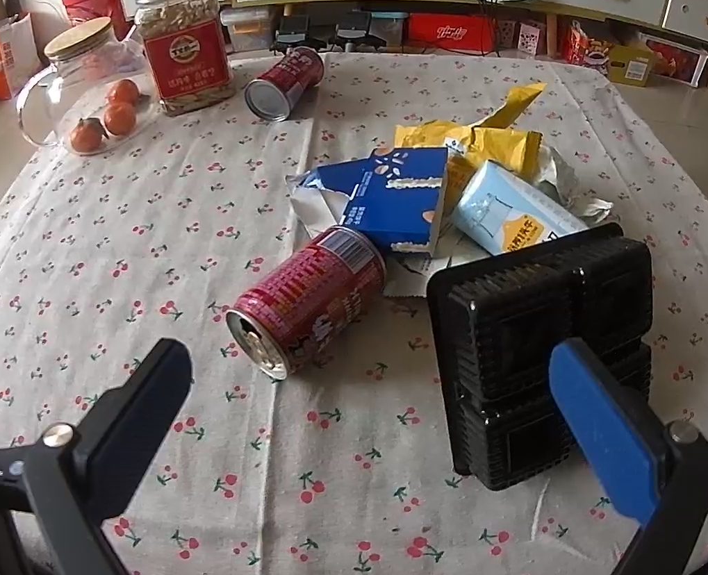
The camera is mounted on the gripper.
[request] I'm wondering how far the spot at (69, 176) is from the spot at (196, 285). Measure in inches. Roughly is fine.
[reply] 9 inches
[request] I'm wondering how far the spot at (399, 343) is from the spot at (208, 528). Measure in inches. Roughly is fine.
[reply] 6 inches
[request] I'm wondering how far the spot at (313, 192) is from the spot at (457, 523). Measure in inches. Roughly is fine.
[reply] 10 inches
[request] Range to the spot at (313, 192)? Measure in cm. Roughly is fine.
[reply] 32 centimeters
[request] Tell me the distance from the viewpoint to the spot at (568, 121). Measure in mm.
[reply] 394 millimeters
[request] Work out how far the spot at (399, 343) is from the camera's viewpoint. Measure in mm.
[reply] 262 millimeters
